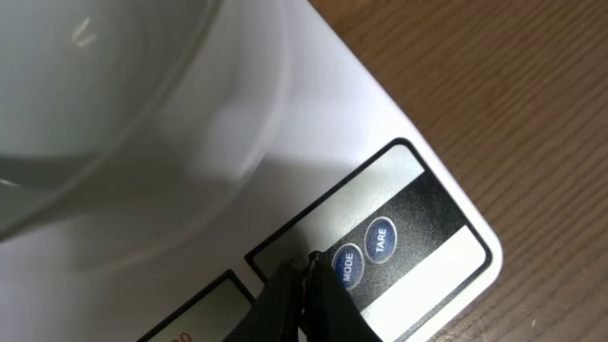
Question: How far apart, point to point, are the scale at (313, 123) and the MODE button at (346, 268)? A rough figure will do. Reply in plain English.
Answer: The distance is about 5 centimeters.

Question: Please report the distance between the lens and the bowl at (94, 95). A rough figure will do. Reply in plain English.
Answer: The depth is 11 centimeters.

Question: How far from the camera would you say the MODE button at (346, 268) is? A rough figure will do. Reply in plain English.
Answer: About 10 centimeters.

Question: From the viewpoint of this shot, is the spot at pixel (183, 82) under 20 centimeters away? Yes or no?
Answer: yes

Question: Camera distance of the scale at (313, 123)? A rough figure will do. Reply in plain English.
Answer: Maybe 11 centimeters.

